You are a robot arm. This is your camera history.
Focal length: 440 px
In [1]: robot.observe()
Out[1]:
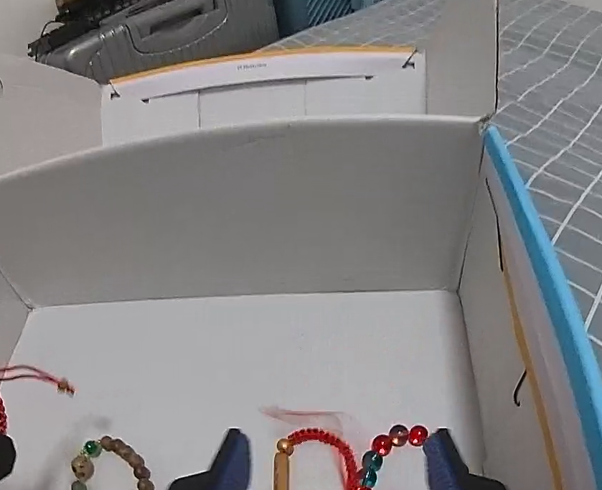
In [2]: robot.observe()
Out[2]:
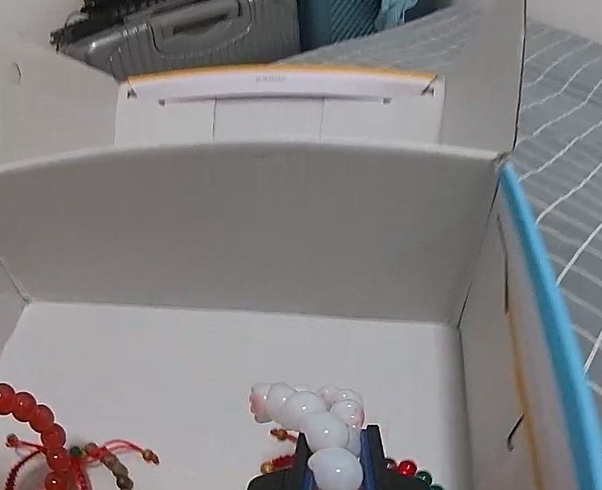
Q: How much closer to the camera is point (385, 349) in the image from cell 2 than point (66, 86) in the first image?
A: 126 mm
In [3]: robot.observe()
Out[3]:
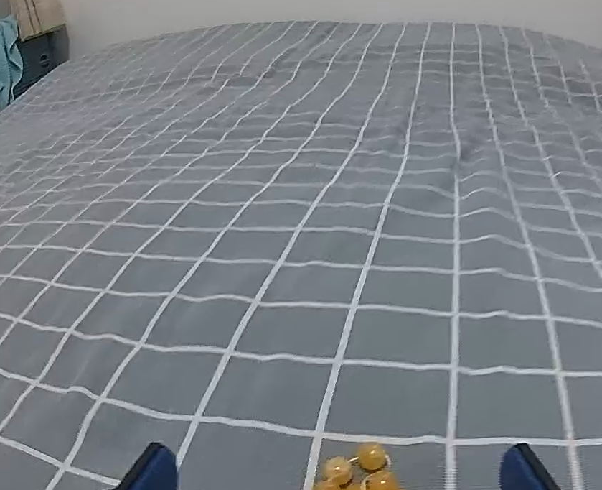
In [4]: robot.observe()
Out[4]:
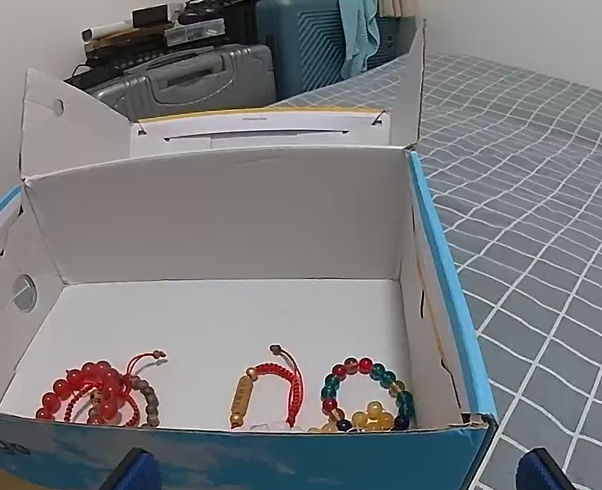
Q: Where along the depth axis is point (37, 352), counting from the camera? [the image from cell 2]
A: 269 mm
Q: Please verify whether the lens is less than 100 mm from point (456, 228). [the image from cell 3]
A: No
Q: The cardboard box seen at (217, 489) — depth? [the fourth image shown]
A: 155 mm
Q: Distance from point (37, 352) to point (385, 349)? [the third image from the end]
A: 241 mm
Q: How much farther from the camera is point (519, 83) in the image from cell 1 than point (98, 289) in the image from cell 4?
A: 173 mm
